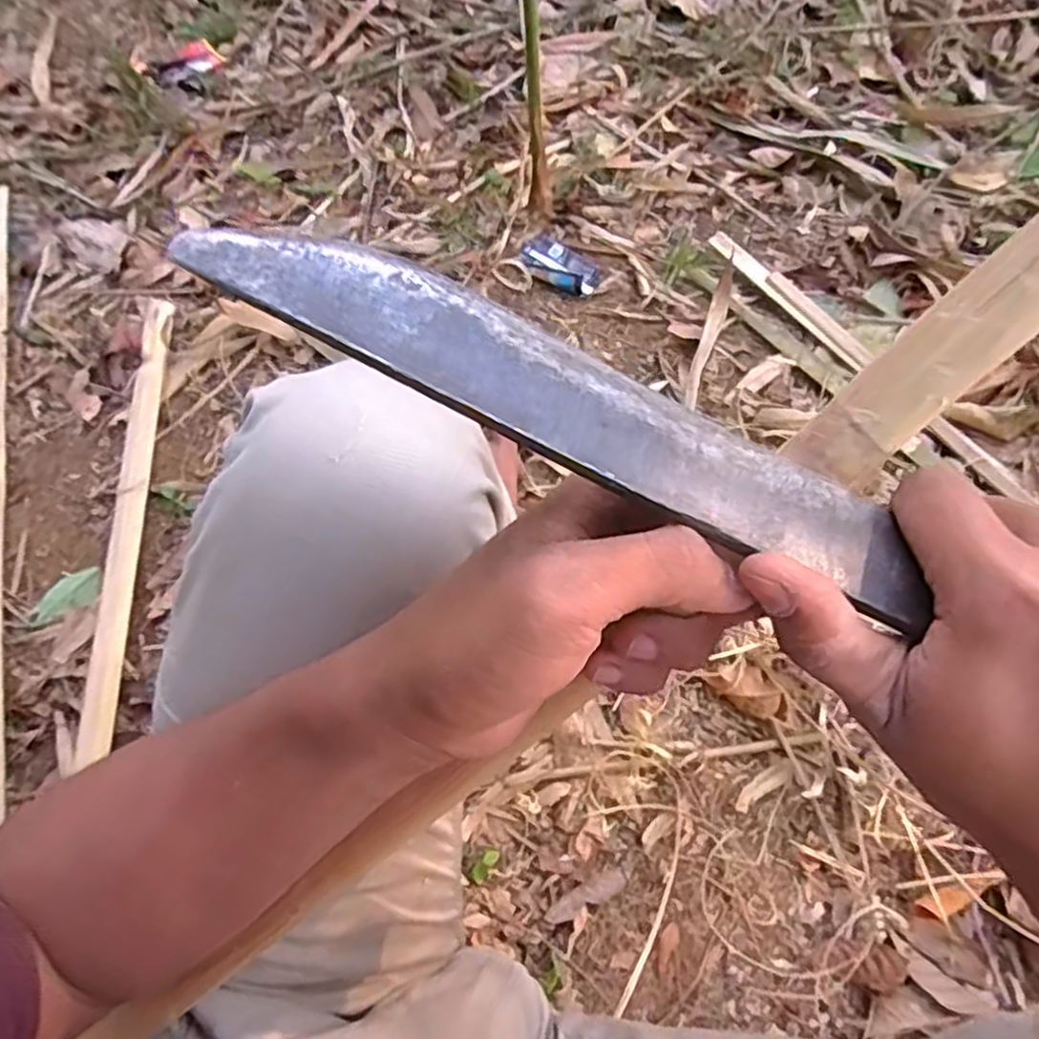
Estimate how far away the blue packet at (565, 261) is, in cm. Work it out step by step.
Edges: (522, 246), (598, 287)
Real size ~ 10.1 cm
Size in the image = sqrt((598 - 522)**2 + (287 - 246)**2) = 86 px
Focal length ~ 730 px
Distance from the camera = focal length * real size / size in the image = 730 * 10.1 / 86 = 85.7 cm
